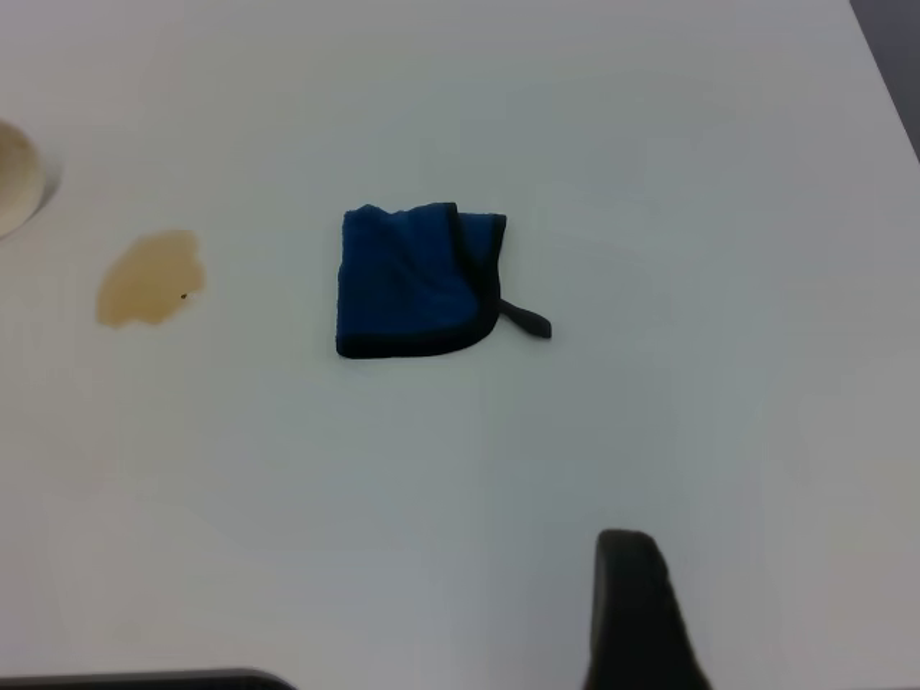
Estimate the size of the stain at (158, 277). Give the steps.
Physical size ≈ 6.9 cm
Endpoints: (102, 281), (204, 274)
Size in the image = √((204 − 102)² + (281 − 274)²) = 102 px
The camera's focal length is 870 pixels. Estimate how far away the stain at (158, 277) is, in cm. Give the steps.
Distance from the camera = focal length × physical size / size in the image = 870 × 6.9 / 102 = 58.9 cm
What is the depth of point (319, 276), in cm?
59.2
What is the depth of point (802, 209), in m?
0.604
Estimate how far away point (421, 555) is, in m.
0.477
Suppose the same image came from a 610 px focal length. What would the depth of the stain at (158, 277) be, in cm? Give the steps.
Distance from the camera = focal length × physical size / size in the image = 610 × 6.9 / 102 = 41.3 cm
